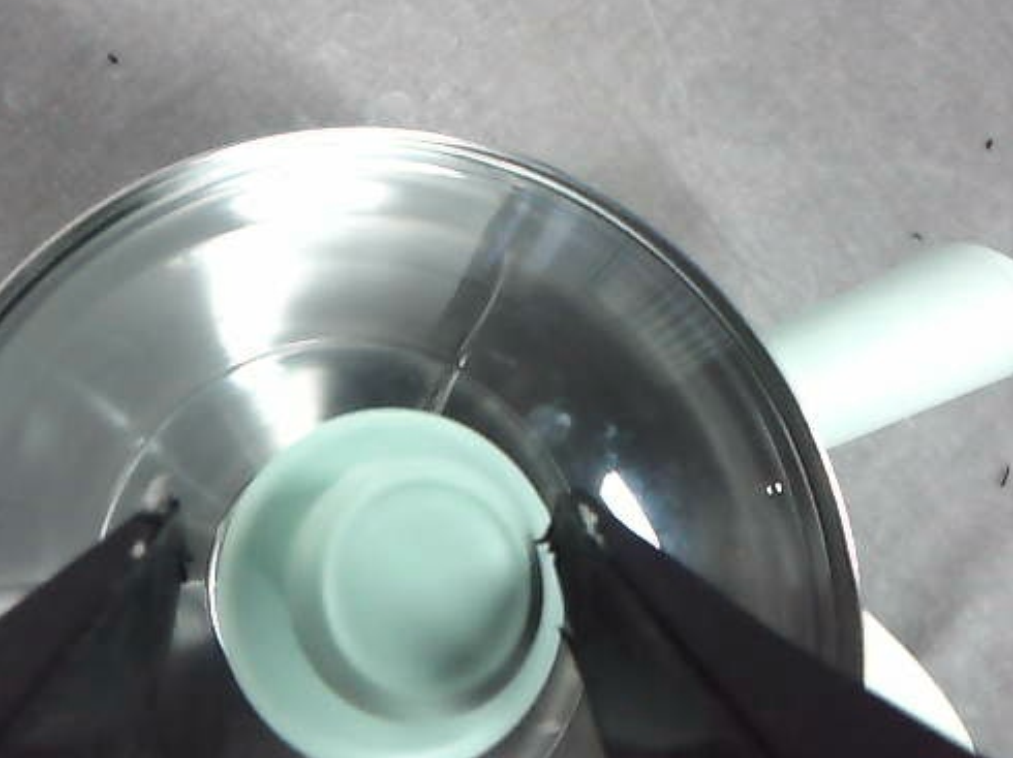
[request] Width of the lid knob @ (x=393, y=591) please. Tell me briefly.
[reply] In reality, the lid knob @ (x=393, y=591) is 4.8 centimetres wide.
[request] What's the distance to the lid knob @ (x=393, y=591) from the camera position? Tell me briefly.
[reply] The depth of the lid knob @ (x=393, y=591) is 11.0 centimetres.
